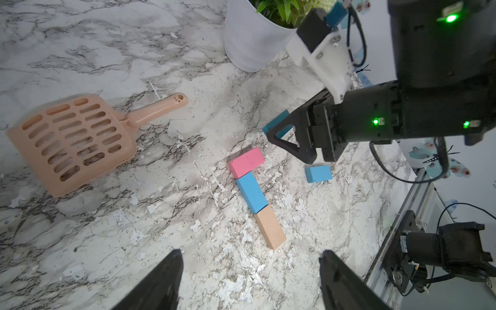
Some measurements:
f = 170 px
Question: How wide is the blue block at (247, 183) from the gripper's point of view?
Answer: Approximately 3.0 cm.

